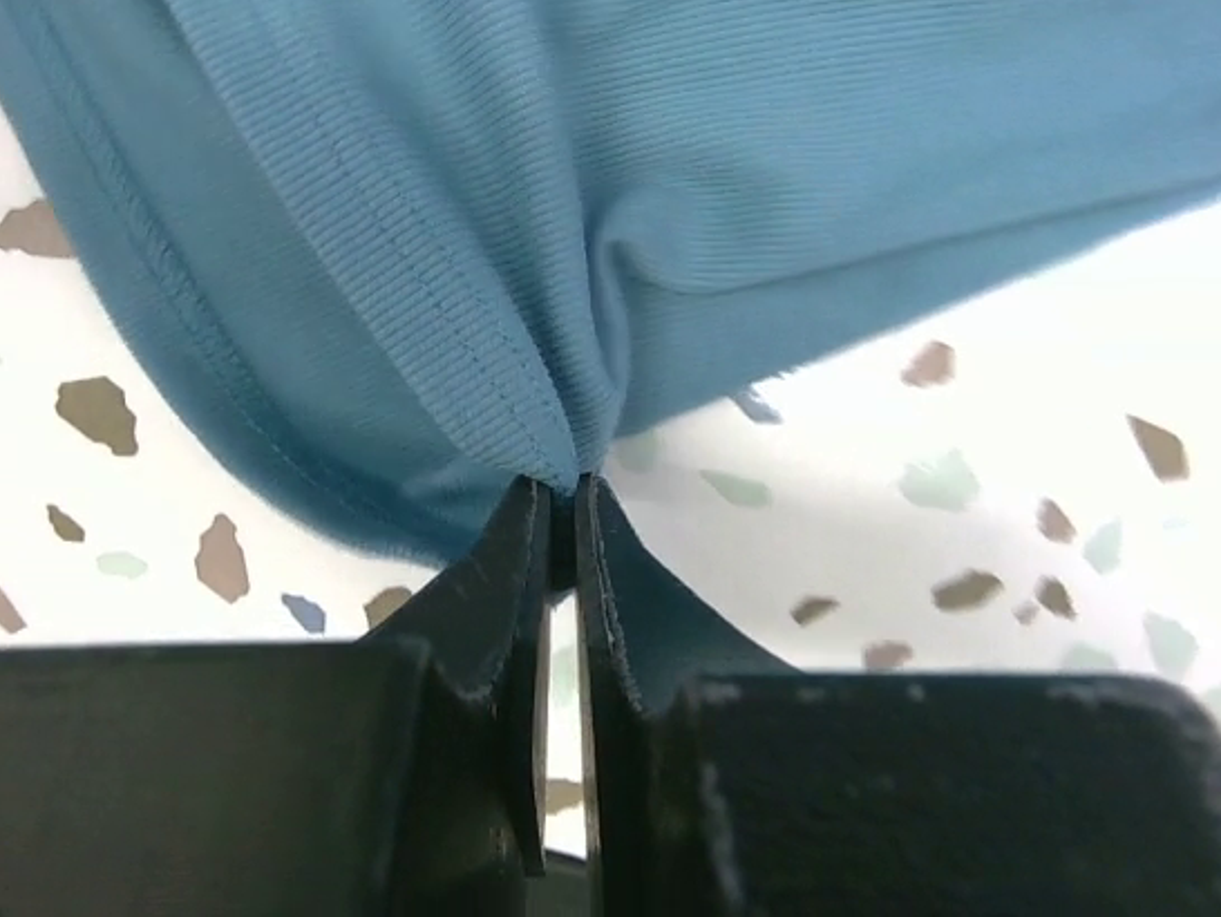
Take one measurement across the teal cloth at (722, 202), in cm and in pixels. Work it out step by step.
True size ≈ 21.3 cm
Edge pixels: (54, 202), (1201, 202)
Apparent size = 1201 - 54 = 1147 px
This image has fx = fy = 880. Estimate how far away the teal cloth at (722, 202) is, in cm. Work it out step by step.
Depth = focal length * true size / apparent size = 880 * 21.3 / 1147 = 16.3 cm
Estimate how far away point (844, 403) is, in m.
0.176
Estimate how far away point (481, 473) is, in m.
0.166
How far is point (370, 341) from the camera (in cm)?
16.7
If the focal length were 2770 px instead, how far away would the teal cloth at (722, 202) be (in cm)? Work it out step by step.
Depth = focal length * true size / apparent size = 2770 * 21.3 / 1147 = 51.4 cm
